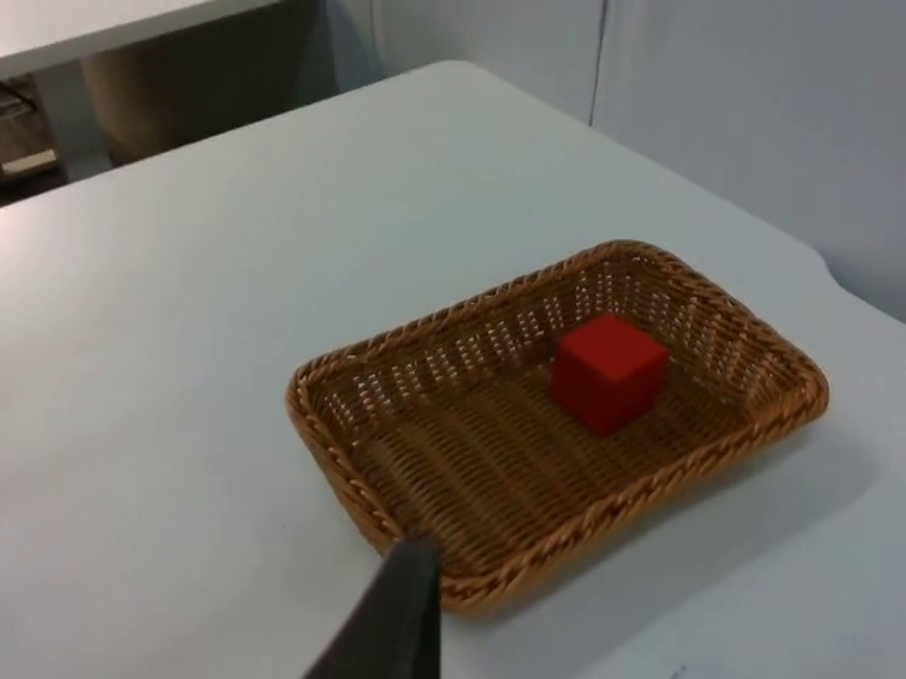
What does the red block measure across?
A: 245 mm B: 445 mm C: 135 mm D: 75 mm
D
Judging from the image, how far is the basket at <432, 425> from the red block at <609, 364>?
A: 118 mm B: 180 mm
A
